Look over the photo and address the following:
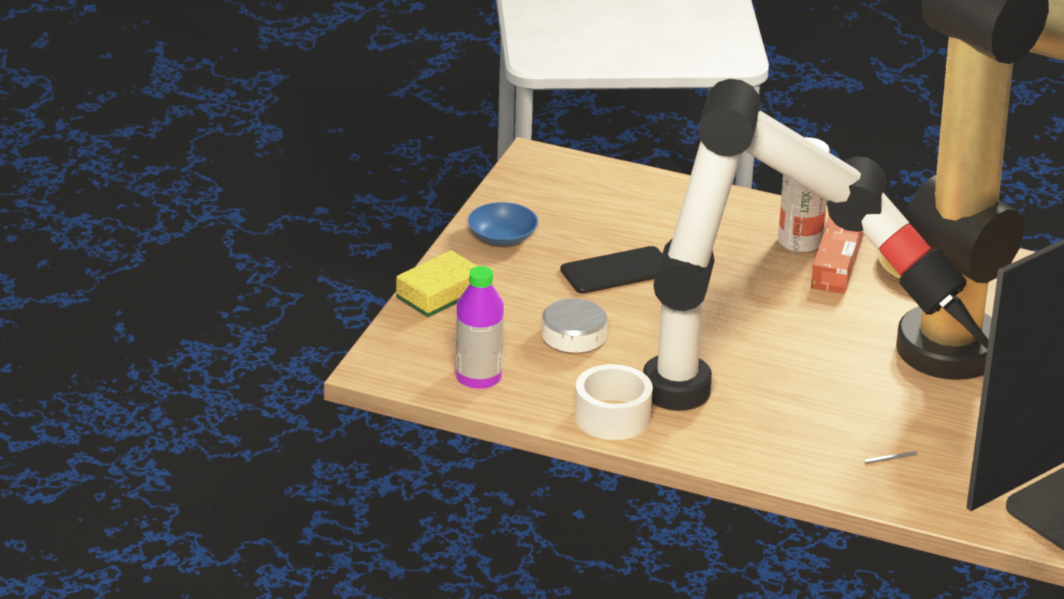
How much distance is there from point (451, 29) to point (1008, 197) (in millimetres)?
1200

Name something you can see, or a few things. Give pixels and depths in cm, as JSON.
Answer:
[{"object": "phone", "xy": [612, 269], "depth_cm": 412.2}]

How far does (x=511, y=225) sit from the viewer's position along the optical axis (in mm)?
4214

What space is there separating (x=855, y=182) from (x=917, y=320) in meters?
0.29

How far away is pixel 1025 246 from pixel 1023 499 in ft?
6.16

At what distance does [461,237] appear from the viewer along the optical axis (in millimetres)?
4194

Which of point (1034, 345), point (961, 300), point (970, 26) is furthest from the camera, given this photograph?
point (961, 300)

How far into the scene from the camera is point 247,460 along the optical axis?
16.195ft

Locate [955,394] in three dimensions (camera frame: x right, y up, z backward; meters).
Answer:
(0.540, -0.122, -3.915)

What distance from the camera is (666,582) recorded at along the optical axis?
4706 millimetres

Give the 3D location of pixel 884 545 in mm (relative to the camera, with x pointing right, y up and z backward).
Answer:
(550, -384, -4799)

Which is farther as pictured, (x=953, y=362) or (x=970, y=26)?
(x=953, y=362)

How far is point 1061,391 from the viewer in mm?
3523

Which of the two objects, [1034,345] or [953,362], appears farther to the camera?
[953,362]

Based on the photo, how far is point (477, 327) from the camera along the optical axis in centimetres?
384.5

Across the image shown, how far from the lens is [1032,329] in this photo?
342.4cm

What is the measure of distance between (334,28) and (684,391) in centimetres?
246.4

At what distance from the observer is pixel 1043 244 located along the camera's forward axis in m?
5.55
